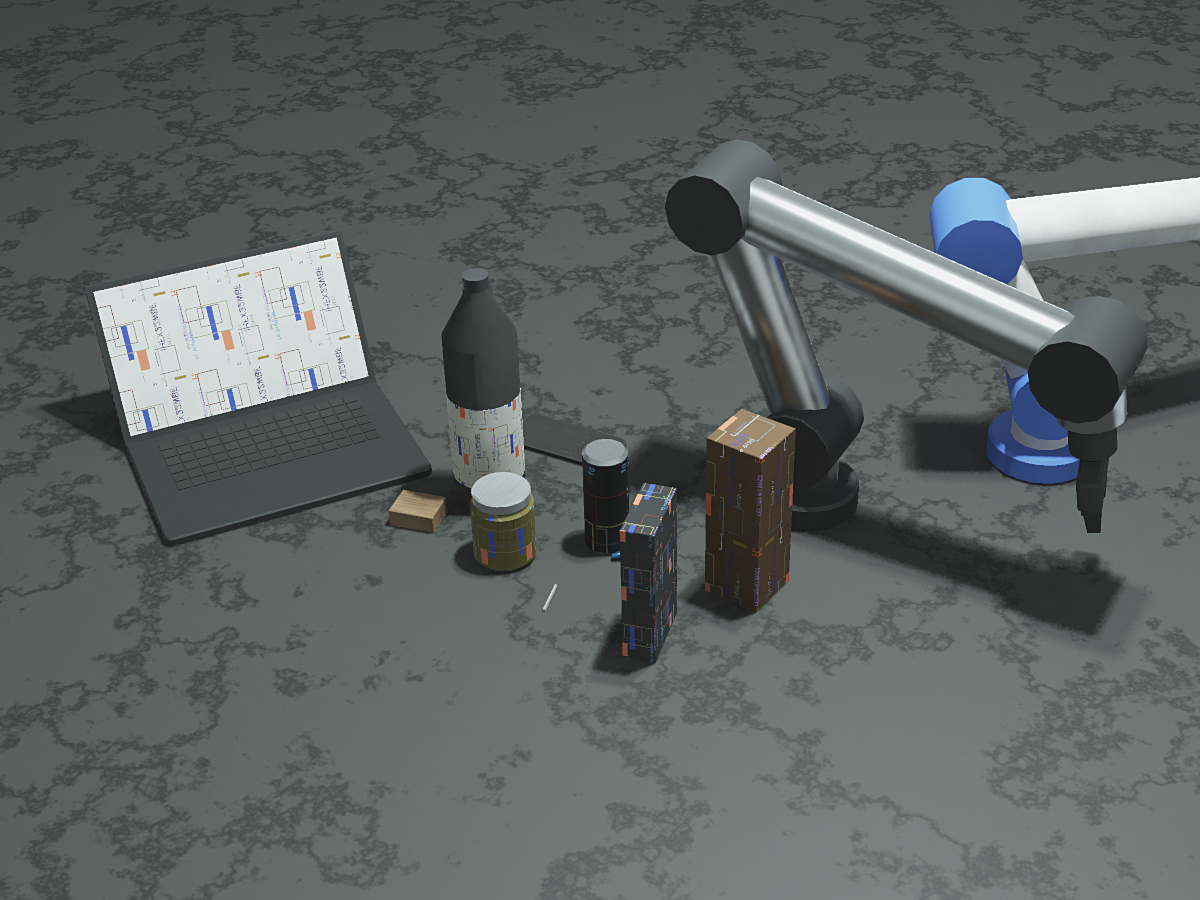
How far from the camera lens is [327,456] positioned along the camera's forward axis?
2.285 meters

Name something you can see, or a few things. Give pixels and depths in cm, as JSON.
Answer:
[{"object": "phone", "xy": [559, 438], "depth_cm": 231.2}, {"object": "block", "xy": [418, 511], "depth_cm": 216.5}]

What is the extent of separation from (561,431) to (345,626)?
440mm

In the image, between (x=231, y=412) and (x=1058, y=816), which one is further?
(x=231, y=412)

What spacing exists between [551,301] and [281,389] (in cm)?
44.4

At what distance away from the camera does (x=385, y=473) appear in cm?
225.1

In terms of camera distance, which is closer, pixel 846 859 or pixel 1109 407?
pixel 846 859

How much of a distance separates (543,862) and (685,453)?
70.2cm

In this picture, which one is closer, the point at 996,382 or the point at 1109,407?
the point at 1109,407

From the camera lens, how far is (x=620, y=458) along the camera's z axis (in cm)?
205.5

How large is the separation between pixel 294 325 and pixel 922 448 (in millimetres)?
834

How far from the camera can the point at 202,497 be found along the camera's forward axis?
7.278 feet

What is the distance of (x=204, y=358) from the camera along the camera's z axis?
234.2 cm

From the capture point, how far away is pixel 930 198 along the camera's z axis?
2.857 meters

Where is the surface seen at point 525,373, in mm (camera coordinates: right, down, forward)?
(-102, -104, 2458)

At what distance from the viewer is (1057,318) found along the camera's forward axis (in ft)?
6.151

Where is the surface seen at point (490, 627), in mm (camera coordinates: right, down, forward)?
(-123, 199, 2021)

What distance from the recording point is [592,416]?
2367 millimetres
